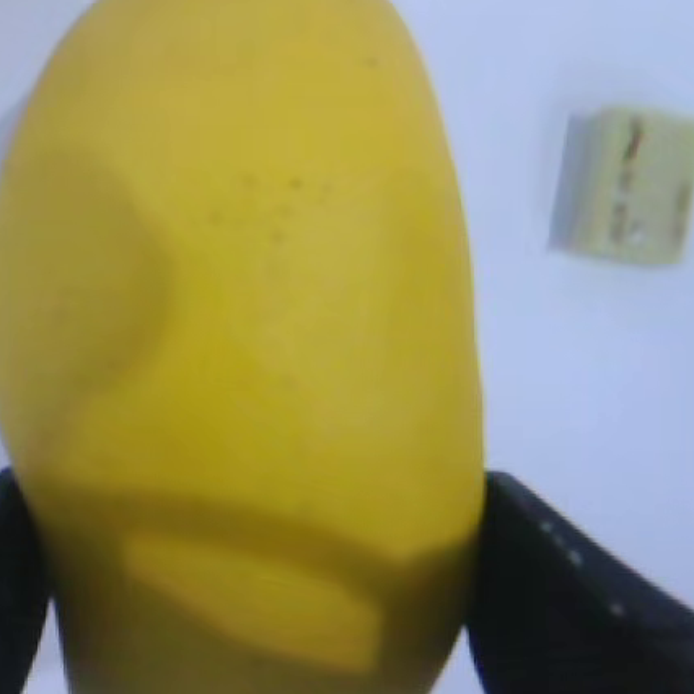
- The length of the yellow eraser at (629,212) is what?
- 3.3 centimetres.
